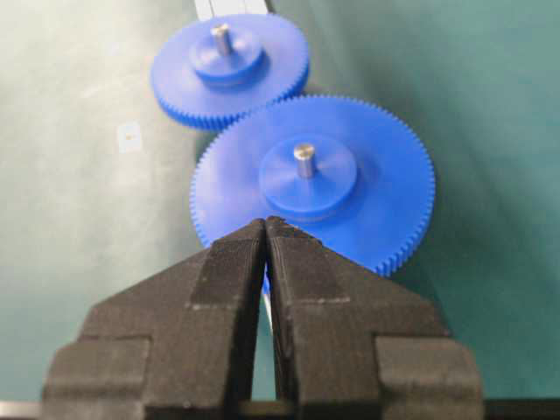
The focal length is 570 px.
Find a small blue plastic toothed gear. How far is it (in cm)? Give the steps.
Pixel: (224, 67)
Edge pixels: (157, 99), (300, 32)
Apparent size = sqrt((300 - 157)^2 + (99 - 32)^2) = 158 px
Physical size: about 12.1 cm
Distance = focal length * physical size / apparent size = 570 * 12.1 / 158 = 43.7 cm
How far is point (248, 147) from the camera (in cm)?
37.1
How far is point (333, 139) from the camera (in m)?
0.352
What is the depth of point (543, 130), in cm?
41.0
